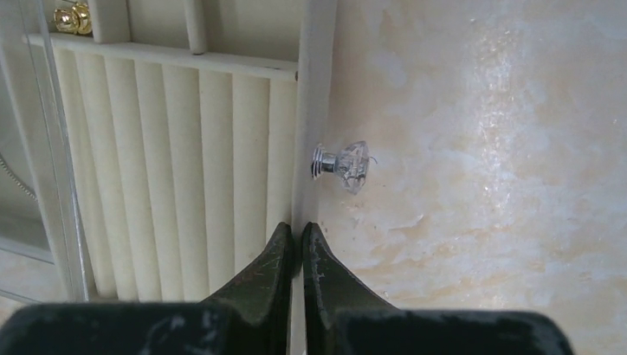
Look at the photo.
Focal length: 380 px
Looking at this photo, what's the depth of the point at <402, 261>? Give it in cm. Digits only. 26.6
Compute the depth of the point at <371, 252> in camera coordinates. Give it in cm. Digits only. 26.9
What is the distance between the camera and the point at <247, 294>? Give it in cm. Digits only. 7.9
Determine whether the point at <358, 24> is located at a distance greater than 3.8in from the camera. yes
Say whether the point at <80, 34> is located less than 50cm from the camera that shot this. yes
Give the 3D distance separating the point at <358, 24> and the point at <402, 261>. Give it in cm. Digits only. 16.0
